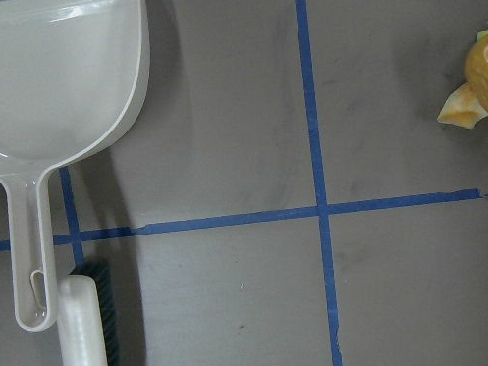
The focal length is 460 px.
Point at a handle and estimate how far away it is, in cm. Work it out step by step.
Position in the image: (34, 284)
Opposite edges: (24, 175), (34, 331)
Size in pixels = √((34 - 24)² + (331 - 175)²) = 156 px
Actual size ≈ 12.8 cm
Depth = focal length × actual size / size in pixels = 460 × 12.8 / 156 = 37.7 cm
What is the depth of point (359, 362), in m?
0.456
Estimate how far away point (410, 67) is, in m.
0.426
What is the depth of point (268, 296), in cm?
44.9
